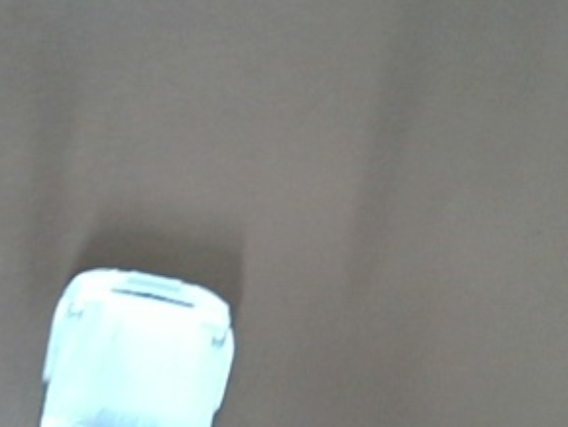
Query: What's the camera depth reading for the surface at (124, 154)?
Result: The depth is 21.8 centimeters.
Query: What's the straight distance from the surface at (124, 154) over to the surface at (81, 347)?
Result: The distance is about 5.8 centimeters.
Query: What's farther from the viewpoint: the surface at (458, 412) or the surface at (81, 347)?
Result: It's the surface at (458, 412).
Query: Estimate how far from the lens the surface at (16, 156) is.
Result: Depth: 21.2 centimeters.
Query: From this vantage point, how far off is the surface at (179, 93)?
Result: Approximately 21.9 centimeters.
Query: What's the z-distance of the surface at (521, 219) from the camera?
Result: 24.4 centimeters from the camera.
